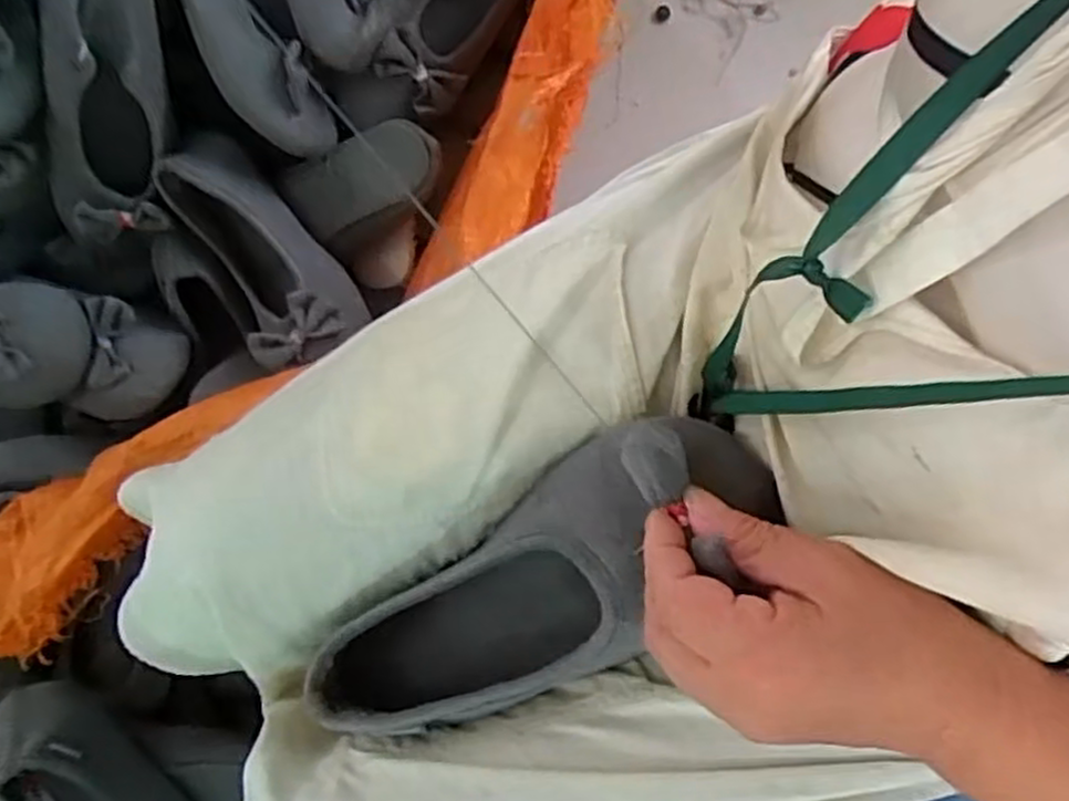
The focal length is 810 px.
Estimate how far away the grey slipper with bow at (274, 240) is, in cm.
64.5
